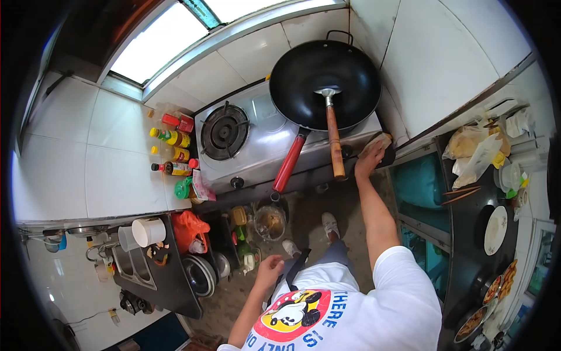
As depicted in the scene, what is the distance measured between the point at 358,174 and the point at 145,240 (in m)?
0.853

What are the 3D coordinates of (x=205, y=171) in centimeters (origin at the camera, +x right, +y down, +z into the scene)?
(-35.2, -3.1, 71.8)

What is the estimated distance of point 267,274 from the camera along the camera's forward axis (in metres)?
0.448

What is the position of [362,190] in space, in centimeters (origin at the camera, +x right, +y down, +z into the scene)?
(22.2, 3.5, 49.3)

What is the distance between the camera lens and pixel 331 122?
17.02 inches

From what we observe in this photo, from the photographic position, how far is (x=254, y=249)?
53.44 inches

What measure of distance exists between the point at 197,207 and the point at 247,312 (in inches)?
23.65

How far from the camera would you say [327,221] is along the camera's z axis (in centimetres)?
121.7

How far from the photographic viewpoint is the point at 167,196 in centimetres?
67.1

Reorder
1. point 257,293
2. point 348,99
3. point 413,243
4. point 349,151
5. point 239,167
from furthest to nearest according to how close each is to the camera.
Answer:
point 413,243, point 239,167, point 349,151, point 348,99, point 257,293

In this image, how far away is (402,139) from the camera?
0.499m

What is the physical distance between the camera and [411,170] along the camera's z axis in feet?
2.626

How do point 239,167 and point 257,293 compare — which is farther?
point 239,167

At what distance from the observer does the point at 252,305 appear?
1.235 ft

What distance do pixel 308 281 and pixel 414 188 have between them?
31.07 inches

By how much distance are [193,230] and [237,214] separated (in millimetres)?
486

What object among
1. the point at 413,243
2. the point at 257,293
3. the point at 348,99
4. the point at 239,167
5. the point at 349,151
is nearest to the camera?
the point at 257,293

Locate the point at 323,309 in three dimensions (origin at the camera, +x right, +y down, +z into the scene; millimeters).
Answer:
(57, 205, 222)

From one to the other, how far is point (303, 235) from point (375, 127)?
39.99 inches

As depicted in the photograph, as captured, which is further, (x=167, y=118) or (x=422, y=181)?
(x=422, y=181)

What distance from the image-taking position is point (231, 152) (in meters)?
0.662

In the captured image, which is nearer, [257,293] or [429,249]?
[257,293]

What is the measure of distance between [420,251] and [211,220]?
147.6cm
